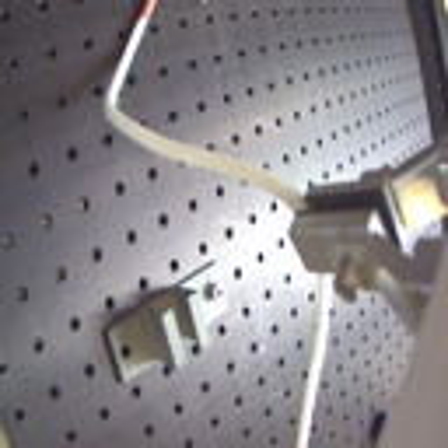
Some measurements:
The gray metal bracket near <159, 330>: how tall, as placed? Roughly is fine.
1 inch
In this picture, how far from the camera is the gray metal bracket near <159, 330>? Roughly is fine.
9 inches
